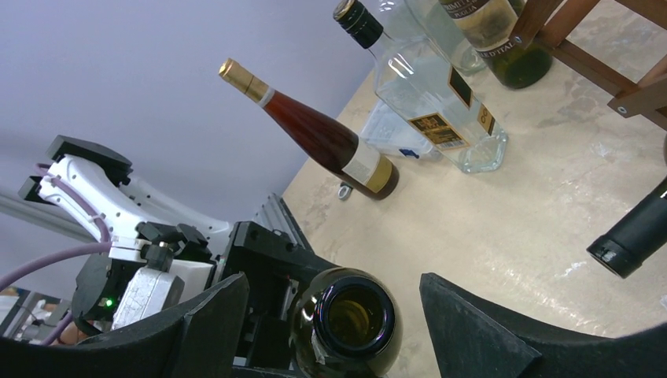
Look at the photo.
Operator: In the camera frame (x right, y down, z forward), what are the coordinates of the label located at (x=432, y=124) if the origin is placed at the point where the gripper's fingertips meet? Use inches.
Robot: 4.4, -4.6, 10.0
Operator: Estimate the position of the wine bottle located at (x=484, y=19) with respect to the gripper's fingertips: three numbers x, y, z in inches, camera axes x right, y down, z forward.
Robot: 6.9, -9.6, 10.2
